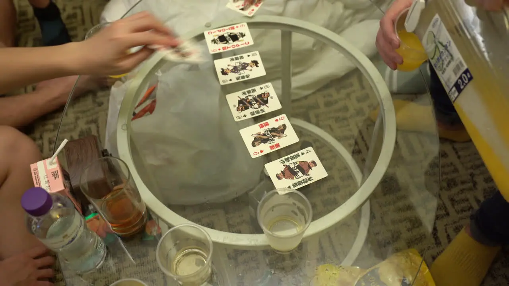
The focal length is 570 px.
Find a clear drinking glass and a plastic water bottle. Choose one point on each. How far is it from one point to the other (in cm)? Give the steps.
Clear drinking glass: pixel (114, 195), depth ≈ 81.1 cm
Plastic water bottle: pixel (63, 230), depth ≈ 78.7 cm
Difference in the image plane ≈ 7.9 cm
Depth difference = 81.1 − 78.7 = 2.4 cm
Total distance = √(difference in the image plane² + depth difference²) = √(7.9² + 2.4²) = 8.3 cm
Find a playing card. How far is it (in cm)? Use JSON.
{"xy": [296, 169], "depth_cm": 86.8}
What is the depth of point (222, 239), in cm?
79.4
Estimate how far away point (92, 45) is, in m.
0.865
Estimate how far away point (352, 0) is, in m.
1.126
